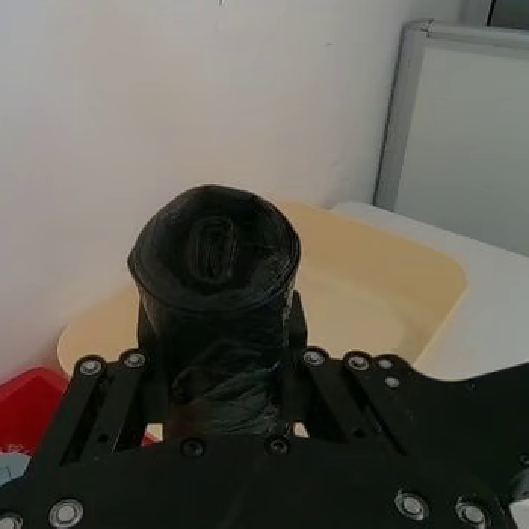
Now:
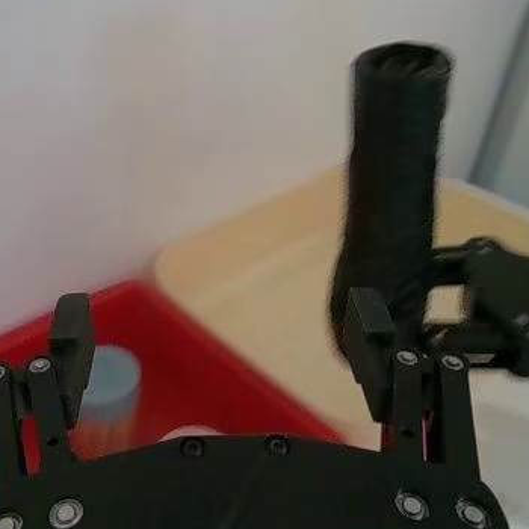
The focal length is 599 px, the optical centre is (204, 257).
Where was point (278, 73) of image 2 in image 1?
[159, 134]
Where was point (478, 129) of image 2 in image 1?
[373, 149]
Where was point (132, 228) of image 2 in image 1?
[26, 315]
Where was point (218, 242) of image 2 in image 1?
[123, 310]
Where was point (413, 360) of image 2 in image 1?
on the gripper
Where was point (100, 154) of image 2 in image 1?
out of view
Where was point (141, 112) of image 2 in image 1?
[16, 199]
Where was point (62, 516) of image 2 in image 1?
on the gripper
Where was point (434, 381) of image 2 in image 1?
on the gripper
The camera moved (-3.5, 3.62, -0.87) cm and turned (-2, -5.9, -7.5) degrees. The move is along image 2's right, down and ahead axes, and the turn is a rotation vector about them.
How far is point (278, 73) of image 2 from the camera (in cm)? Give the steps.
Same point in image 1: (159, 134)
Lens distortion: small
Corrected for the turn = (159, 134) rotated by (2, 5.9, 7.5) degrees = (238, 111)
Disparity in x = 238 - 278 = -40 px
Pixels from centre = 238 - 204 = 34 px
Depth = (focal length * move right - pixels from centre * move ahead) / disparity = (599 * (-3.5) - 34 * (-0.87)) / (-40) = (-2096.5 - (-29.58)) / (-40) = -2066.92 / (-40) = 51.7 cm
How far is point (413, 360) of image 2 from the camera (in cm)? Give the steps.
Same point in image 1: it moves with the camera, so can't triangulate
Estimated depth: about 14.7 cm
